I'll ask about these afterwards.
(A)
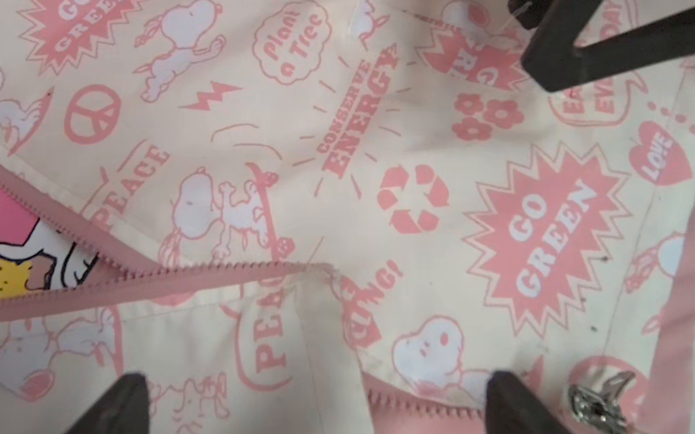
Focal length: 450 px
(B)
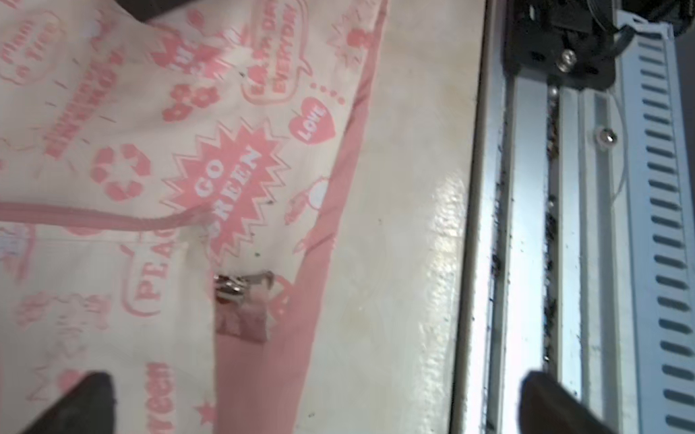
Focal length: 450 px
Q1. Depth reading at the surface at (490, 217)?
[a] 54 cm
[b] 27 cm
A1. [b]

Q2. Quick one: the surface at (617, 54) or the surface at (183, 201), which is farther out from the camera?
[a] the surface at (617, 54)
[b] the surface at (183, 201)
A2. [a]

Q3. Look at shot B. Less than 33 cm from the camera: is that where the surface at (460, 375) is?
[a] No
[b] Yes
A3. [b]

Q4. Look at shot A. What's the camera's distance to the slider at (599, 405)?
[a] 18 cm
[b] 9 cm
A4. [a]

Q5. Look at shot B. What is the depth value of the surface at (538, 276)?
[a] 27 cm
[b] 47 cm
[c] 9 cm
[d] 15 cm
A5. [a]

